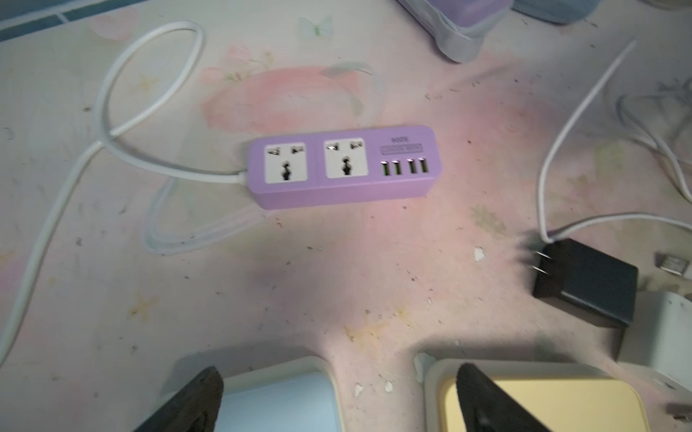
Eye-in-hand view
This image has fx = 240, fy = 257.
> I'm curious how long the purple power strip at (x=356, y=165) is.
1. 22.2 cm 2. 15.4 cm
2
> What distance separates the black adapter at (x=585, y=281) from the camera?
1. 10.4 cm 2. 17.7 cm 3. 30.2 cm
2
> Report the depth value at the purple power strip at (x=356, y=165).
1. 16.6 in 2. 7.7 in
2
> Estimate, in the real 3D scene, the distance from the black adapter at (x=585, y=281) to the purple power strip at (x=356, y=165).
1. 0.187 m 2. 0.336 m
1
